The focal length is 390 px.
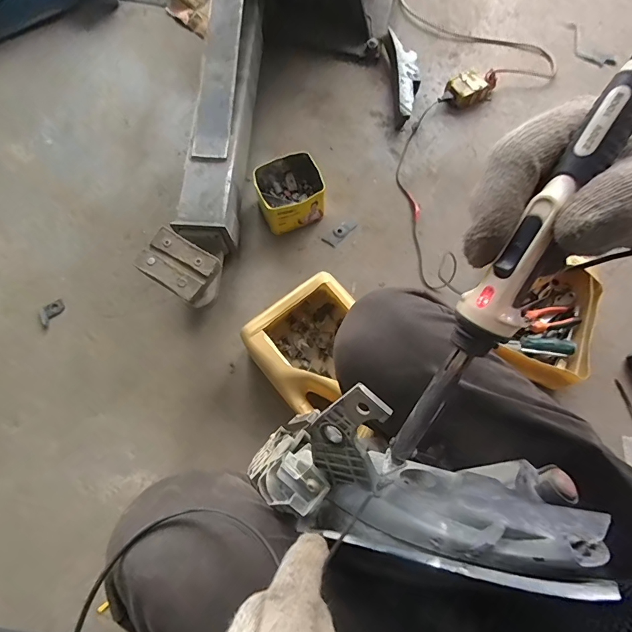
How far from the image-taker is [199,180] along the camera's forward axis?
2.496 ft

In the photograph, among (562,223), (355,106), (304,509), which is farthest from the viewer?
(355,106)

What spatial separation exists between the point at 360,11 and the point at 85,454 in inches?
46.04

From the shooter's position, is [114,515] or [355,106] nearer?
[114,515]

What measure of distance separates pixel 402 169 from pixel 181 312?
0.601 meters

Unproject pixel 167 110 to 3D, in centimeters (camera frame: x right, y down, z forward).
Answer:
(-36.3, -50.3, 96.1)

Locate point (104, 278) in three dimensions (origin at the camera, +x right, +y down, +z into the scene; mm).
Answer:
(-441, -79, 816)

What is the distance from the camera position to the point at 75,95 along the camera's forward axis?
0.983m

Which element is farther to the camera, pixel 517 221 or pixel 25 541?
pixel 25 541

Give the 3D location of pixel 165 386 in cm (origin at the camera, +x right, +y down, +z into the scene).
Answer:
(-28.7, 13.5, 74.9)

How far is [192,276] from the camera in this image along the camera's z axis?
630 millimetres

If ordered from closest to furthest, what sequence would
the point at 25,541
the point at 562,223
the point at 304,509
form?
1. the point at 562,223
2. the point at 304,509
3. the point at 25,541

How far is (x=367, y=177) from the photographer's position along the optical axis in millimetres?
906

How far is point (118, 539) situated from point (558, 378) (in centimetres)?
71.8

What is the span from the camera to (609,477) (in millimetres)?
286

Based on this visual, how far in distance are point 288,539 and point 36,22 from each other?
145.4cm

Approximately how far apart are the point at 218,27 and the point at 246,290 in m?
0.553

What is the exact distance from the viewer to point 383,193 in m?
0.895

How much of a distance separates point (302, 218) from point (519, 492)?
69.8 cm

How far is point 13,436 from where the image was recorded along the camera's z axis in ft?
2.310

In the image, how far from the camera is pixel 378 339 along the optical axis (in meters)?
0.314

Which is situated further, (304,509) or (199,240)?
(199,240)

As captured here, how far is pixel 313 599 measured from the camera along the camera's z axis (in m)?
0.189
